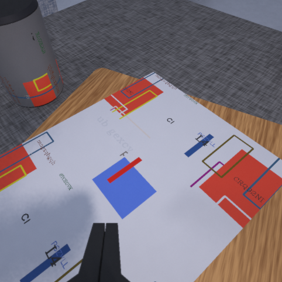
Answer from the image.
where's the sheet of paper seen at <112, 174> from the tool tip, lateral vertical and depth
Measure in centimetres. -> 0 cm to the right, 1 cm up and 8 cm forward
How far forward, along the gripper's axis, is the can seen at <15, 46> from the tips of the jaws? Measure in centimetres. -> 10 cm
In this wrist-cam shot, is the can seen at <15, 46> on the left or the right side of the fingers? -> Left
